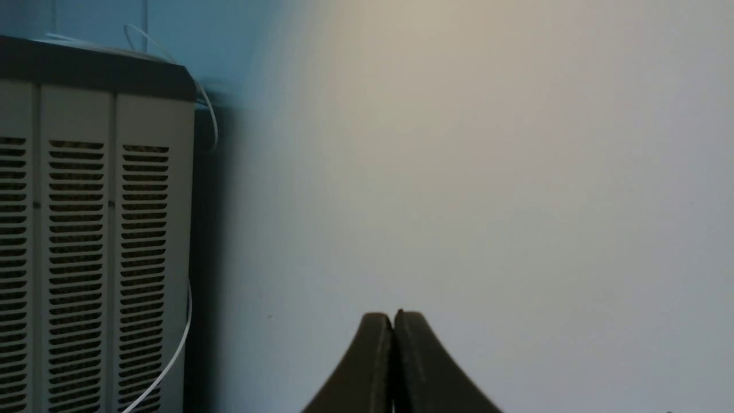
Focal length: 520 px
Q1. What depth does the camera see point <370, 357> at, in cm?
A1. 9.3 cm

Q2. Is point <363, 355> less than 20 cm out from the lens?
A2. yes

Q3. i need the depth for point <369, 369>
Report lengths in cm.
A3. 8.8 cm

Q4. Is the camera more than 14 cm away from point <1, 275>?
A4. yes

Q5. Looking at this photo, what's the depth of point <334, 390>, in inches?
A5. 3.2 in

